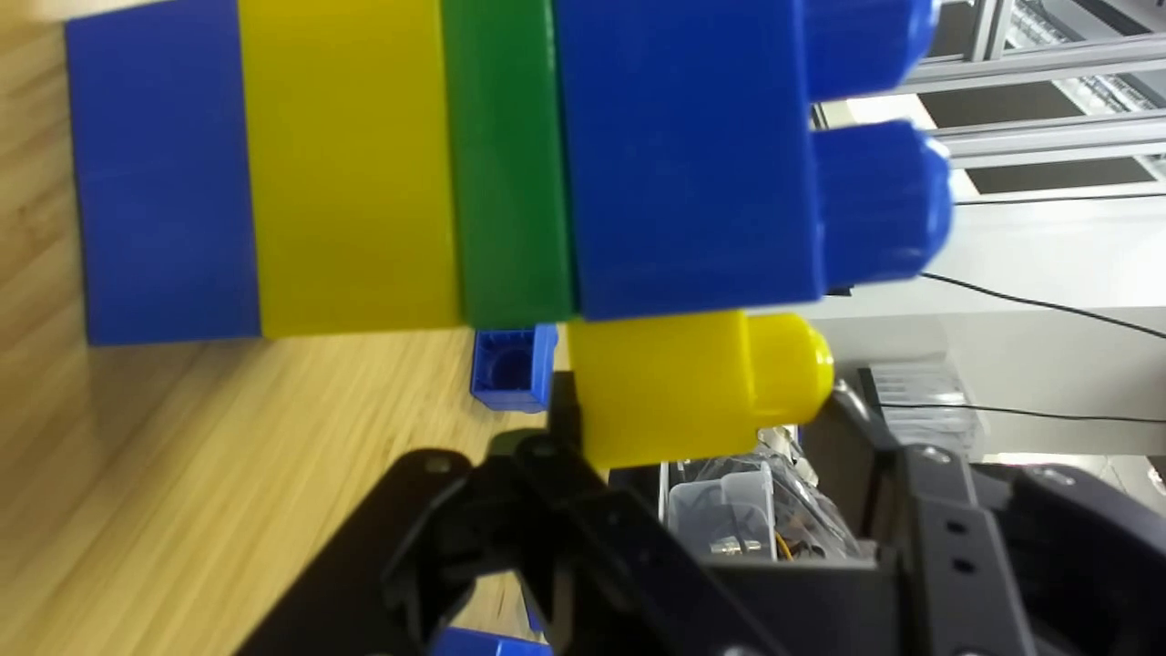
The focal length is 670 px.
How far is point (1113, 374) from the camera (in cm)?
182.5
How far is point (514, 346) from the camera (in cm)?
33.5
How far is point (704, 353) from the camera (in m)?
0.142
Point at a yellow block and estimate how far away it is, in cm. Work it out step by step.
Position in the image: (659, 391)
Opposite edges: (580, 396), (832, 378)
Size in the image = sqrt((832 - 580)**2 + (396 - 378)**2) = 253 px
True size ~ 5.6 cm
Depth = focal length * true size / size in the image = 670 * 5.6 / 253 = 14.8 cm
